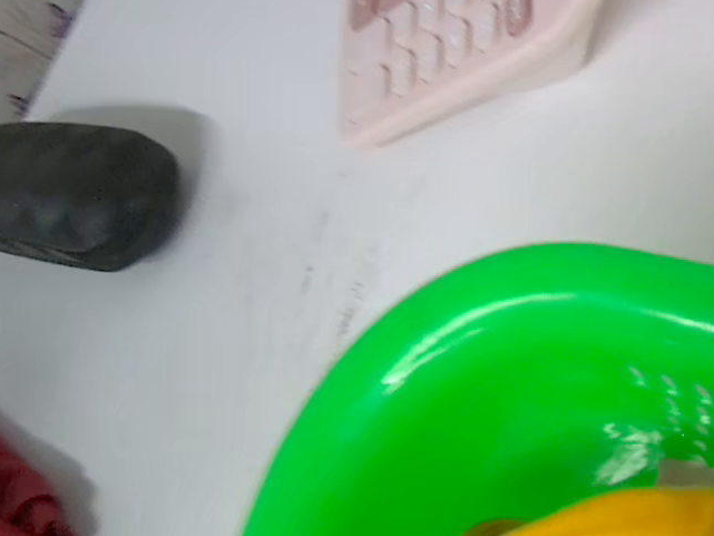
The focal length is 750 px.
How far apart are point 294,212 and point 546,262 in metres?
0.218

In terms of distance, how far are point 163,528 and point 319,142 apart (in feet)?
0.530

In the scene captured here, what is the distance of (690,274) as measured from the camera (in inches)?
4.80

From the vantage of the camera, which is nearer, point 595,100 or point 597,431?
point 597,431

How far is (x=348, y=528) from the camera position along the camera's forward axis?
16.2 centimetres

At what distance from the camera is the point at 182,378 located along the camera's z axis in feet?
1.197

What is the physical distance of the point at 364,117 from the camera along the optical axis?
32.5 centimetres

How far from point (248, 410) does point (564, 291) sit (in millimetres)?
213

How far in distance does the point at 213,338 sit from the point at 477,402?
0.216 meters

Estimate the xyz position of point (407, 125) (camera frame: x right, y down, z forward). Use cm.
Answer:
(2.2, -5.1, 31.4)

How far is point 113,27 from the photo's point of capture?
50.1cm

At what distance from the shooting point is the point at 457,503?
0.168m

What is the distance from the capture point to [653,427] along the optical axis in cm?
15.6

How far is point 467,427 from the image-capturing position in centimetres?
16.2

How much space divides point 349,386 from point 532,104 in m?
0.158

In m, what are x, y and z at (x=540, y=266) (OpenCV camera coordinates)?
(0.035, -0.001, 0.145)

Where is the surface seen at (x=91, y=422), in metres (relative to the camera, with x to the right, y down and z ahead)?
(-0.109, 0.067, 0.396)

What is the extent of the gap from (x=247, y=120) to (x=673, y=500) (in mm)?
301

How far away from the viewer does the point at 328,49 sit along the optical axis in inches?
14.77
